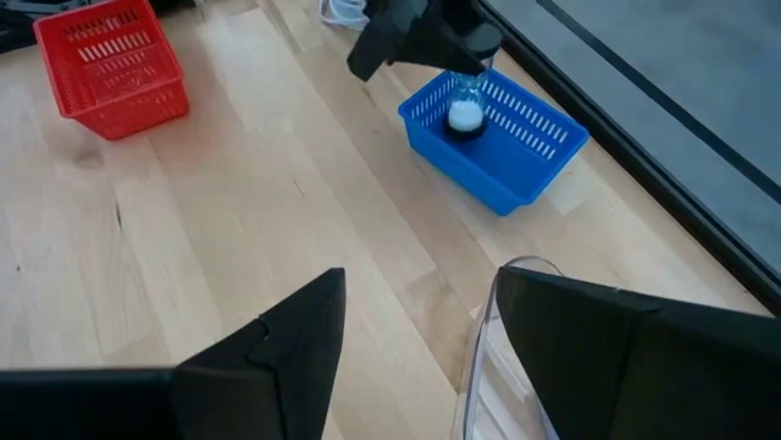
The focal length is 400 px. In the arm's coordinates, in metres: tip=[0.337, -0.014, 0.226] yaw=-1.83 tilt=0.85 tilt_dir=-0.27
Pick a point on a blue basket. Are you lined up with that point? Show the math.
Blue basket: pixel (519, 146)
Spot straight below the gripper: (399, 382)
Offset right in the picture ≈ 0.133 m
Offset up in the picture ≈ 0.239 m
Picture right, in the arm's axes = (cos(yaw), sin(yaw)) = (cos(-1.83), sin(-1.83)) = (-0.256, -0.967)
Picture up, in the arm's axes = (-sin(yaw), cos(yaw)) = (0.967, -0.256)
Move = offset right · picture right + offset up · picture up = 0.133 · (-0.256, -0.967) + 0.239 · (0.967, -0.256) = (0.197, -0.190) m
Target = tip + move = (0.337, -0.014) + (0.197, -0.190) = (0.534, -0.204) m
Length of the move = √(0.197² + (-0.190)²) = 0.274 m
Lined up (within 0.02 m)? 0.274 ≥ 0.02, so no
